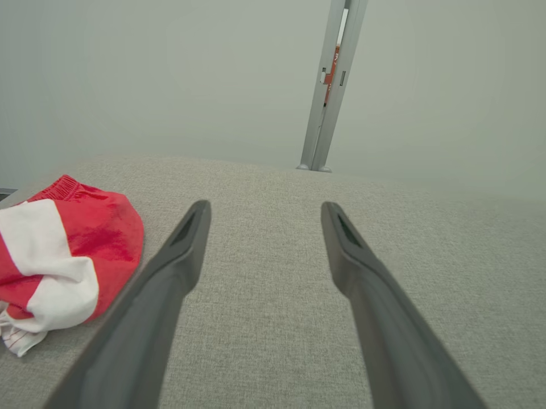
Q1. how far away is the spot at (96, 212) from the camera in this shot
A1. 8.5 inches

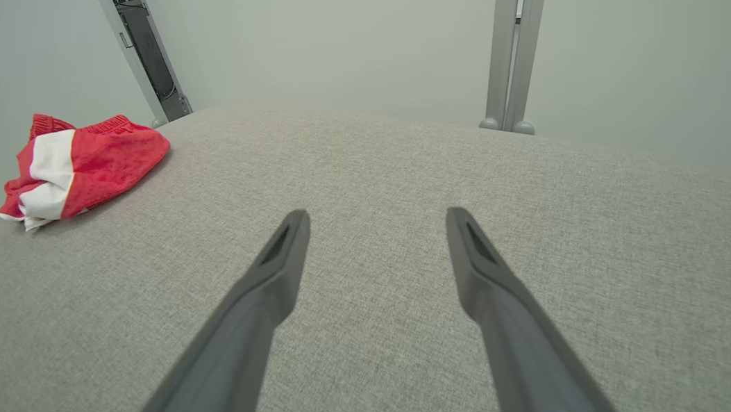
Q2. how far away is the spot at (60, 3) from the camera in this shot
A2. 25.8 inches

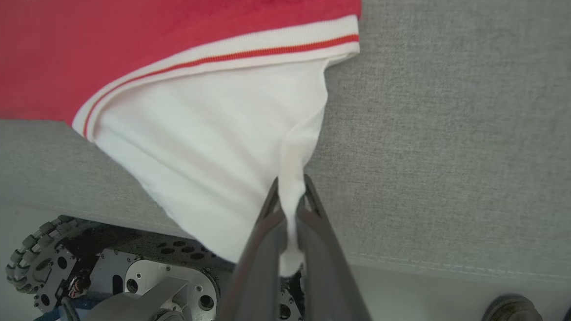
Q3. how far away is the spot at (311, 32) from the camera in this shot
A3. 4.6 inches

